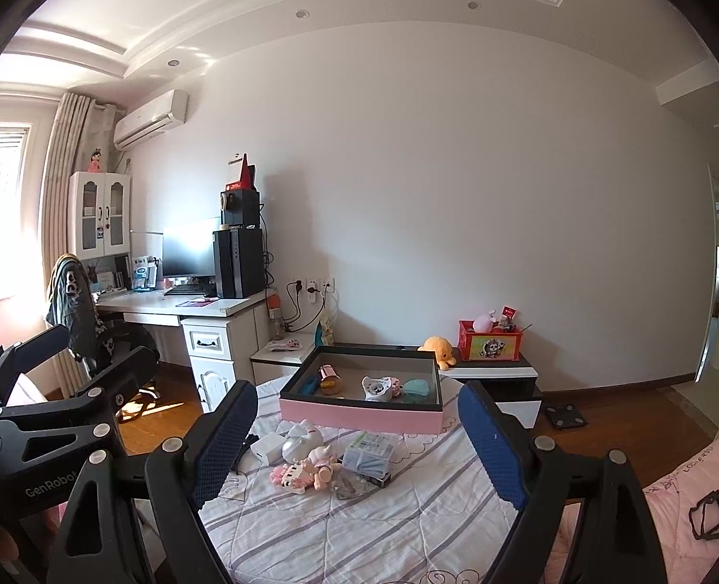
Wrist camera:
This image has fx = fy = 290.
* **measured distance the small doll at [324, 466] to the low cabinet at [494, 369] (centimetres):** 123
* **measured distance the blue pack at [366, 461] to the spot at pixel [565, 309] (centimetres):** 172
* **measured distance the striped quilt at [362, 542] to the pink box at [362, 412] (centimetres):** 23
